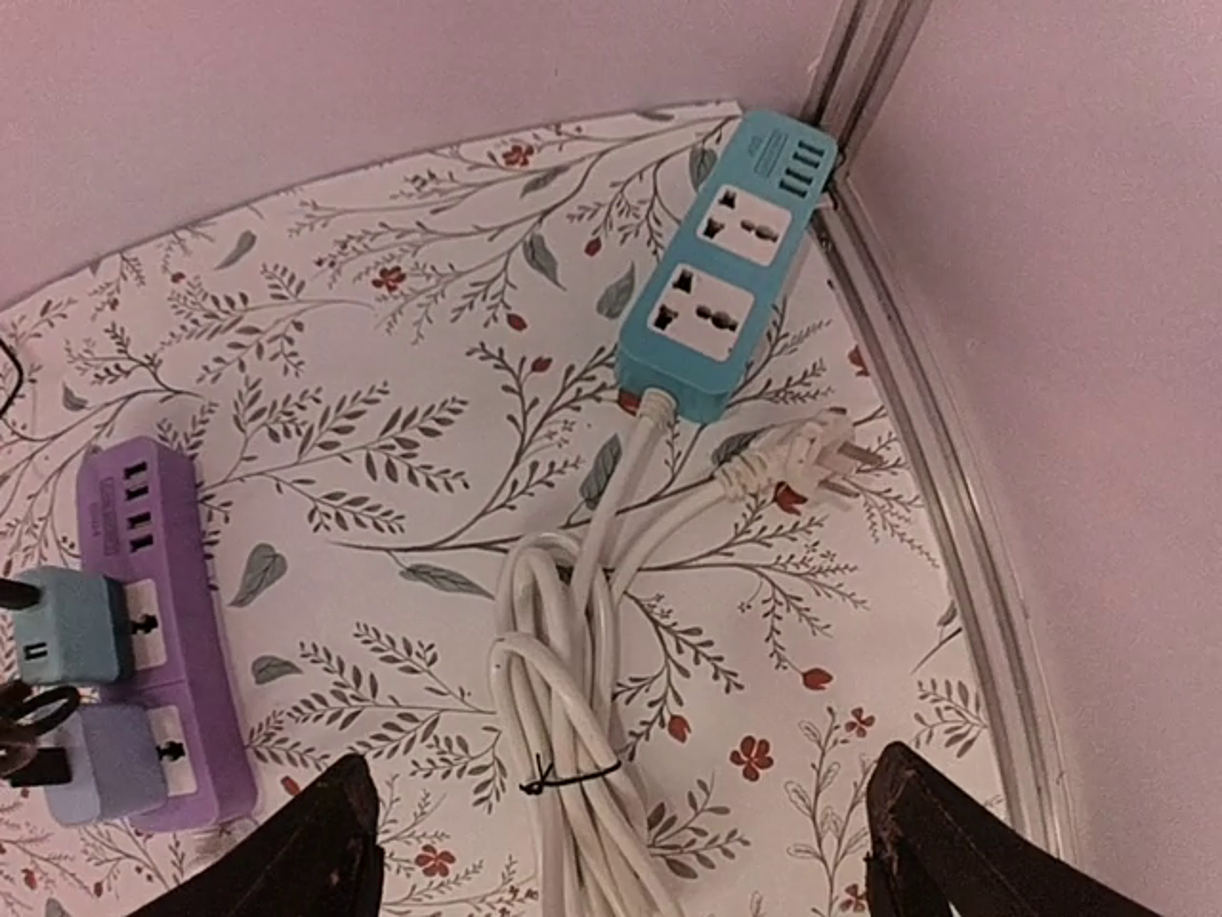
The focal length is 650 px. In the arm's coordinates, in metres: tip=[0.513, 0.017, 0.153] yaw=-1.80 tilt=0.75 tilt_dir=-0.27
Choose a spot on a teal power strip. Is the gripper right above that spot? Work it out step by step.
Teal power strip: pixel (694, 329)
Spot straight below the gripper: (607, 726)
Gap right in the picture ≈ 0.035 m
Gap up in the picture ≈ 0.143 m
Picture right, in the arm's axes = (cos(yaw), sin(yaw)) = (cos(-1.80), sin(-1.80)) = (-0.227, -0.974)
Picture up, in the arm's axes = (-sin(yaw), cos(yaw)) = (0.974, -0.227)
Move = gap right · picture right + gap up · picture up = 0.035 · (-0.227, -0.974) + 0.143 · (0.974, -0.227) = (0.131, -0.067) m
Target = tip + move = (0.513, 0.017) + (0.131, -0.067) = (0.644, -0.050) m
Length of the move = √(0.131² + (-0.067)²) = 0.147 m
Lined up (within 0.02 m)? 0.147 ≥ 0.02, so no
